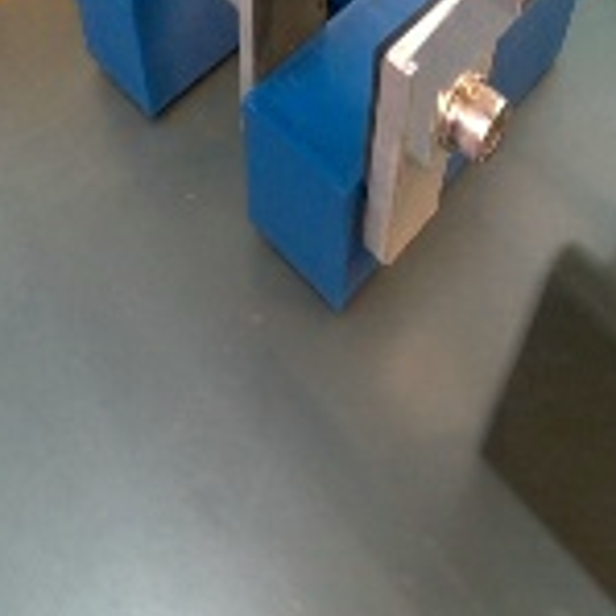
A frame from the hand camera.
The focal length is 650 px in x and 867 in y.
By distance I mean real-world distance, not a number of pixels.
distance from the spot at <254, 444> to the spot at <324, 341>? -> Somewhere around 2.5 cm.
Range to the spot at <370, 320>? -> It's 15.3 cm away.
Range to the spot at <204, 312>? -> Somewhere near 15.4 cm.
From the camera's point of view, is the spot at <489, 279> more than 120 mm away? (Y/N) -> Y
